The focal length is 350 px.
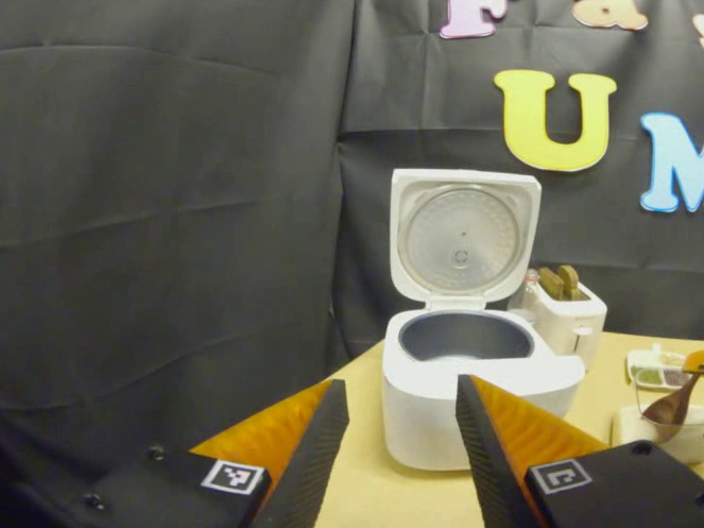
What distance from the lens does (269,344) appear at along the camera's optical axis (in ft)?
3.105

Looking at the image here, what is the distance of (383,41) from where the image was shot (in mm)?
961

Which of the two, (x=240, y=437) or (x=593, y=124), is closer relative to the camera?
(x=240, y=437)

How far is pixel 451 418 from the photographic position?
32.1cm

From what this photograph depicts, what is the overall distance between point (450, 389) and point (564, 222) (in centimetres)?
72.1

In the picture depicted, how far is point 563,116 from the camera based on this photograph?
0.715m

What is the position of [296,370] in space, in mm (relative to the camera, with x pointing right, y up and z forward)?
(-185, -388, 1037)

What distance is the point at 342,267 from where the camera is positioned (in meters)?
1.161

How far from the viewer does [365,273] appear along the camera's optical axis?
1.154 metres

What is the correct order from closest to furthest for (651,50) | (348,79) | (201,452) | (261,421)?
(201,452), (261,421), (651,50), (348,79)

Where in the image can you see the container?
(675, 431)

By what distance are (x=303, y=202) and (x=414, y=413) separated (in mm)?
798

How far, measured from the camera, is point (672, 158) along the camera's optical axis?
0.551 m

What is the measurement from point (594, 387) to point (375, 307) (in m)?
0.787

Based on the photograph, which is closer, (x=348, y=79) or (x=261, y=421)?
(x=261, y=421)

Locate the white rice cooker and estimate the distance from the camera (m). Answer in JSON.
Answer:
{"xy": [425, 406], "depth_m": 0.326}

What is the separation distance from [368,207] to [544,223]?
546mm

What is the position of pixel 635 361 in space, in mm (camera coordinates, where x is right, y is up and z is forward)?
(595, -262, 512)

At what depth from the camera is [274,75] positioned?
812 millimetres
